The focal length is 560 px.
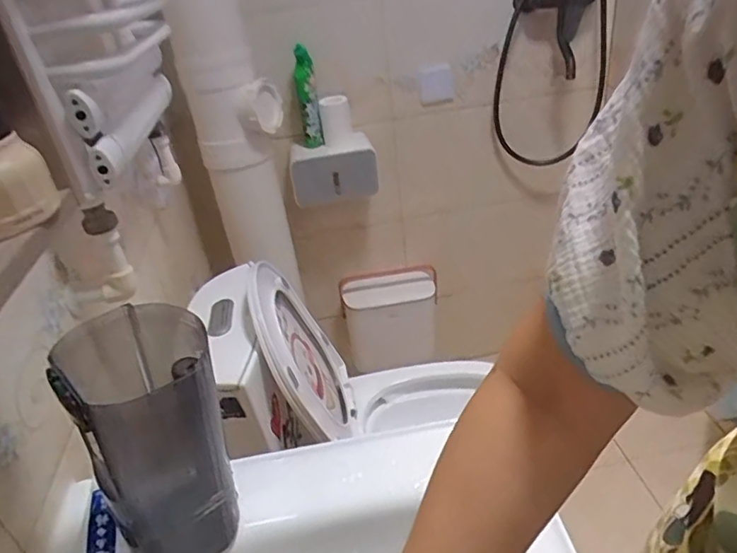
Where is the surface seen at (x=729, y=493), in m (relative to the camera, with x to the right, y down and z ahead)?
(0.236, 0.141, 0.363)

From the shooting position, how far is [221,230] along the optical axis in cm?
147.3

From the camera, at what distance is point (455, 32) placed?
4.336 ft

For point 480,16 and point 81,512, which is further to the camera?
point 480,16

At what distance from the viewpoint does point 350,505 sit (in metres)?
0.592

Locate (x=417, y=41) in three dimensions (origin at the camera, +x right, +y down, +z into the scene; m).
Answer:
(0.115, -0.550, 1.302)

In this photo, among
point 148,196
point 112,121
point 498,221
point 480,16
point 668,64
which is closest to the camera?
point 668,64

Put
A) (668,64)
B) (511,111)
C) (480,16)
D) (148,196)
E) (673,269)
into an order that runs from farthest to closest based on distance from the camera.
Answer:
1. (511,111)
2. (480,16)
3. (148,196)
4. (673,269)
5. (668,64)

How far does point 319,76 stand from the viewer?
1.361m

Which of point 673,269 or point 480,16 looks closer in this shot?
point 673,269

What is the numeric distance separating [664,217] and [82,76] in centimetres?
59.1

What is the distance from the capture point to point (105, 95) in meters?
0.648

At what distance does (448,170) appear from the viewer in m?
1.582

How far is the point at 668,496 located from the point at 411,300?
995mm

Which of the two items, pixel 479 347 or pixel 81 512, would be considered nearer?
pixel 81 512

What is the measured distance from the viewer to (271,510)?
583mm

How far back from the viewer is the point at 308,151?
135.6 centimetres

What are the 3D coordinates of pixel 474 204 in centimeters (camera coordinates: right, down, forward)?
(32.1, -21.9, 167.9)

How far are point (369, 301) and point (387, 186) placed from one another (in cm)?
34.3

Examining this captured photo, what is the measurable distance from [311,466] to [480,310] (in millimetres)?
1279

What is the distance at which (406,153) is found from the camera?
58.17 inches

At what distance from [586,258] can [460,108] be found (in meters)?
1.277
